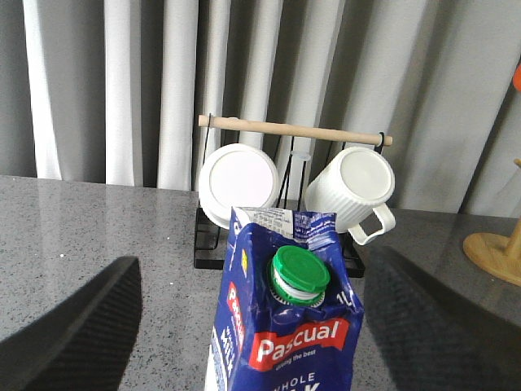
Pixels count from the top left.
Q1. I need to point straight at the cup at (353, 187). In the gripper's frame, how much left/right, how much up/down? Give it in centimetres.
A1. 10.9 centimetres right / 9.4 centimetres down

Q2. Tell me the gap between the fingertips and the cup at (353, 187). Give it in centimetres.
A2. around 35.0 centimetres

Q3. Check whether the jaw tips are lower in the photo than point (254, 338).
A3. no

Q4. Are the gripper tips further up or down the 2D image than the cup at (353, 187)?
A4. down

